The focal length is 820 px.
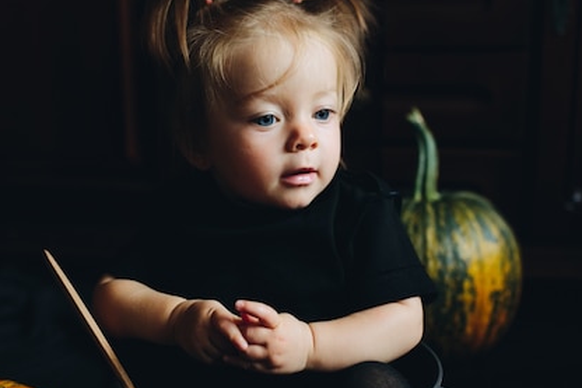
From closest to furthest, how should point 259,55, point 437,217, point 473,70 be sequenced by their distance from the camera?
point 259,55
point 437,217
point 473,70

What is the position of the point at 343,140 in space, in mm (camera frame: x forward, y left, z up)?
(1476, -94, 95)

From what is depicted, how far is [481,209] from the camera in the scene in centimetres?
122

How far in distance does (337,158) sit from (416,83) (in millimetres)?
610

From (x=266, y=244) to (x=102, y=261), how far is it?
0.82 metres

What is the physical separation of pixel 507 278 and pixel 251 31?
0.59 metres

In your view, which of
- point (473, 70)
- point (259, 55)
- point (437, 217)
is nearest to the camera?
point (259, 55)

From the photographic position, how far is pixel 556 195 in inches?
55.9

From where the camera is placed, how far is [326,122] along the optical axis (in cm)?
85

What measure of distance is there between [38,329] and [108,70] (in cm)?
51

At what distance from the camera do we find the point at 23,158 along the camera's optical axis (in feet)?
5.29

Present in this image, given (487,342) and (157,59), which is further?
(487,342)

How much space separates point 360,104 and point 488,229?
13.9 inches

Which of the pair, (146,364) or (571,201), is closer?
(146,364)

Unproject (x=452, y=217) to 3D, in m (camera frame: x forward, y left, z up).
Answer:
(1.18, -0.23, -0.03)

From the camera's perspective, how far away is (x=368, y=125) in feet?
4.79

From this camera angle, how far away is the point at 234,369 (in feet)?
2.70

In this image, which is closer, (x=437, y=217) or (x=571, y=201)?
(x=437, y=217)

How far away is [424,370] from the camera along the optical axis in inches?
35.7

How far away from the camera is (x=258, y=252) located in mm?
860

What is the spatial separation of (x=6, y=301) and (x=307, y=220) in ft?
2.52

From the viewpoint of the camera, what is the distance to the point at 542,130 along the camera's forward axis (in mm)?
1399

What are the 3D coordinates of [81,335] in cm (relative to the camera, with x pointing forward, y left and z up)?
(131, 34, -23)
